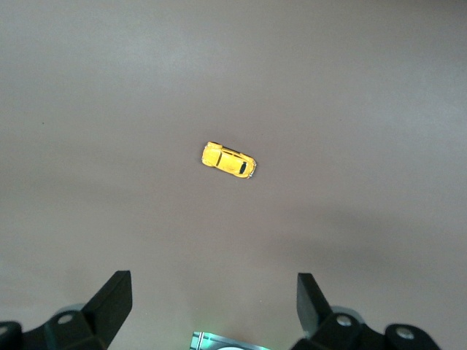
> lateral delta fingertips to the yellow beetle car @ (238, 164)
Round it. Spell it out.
right by two centimetres
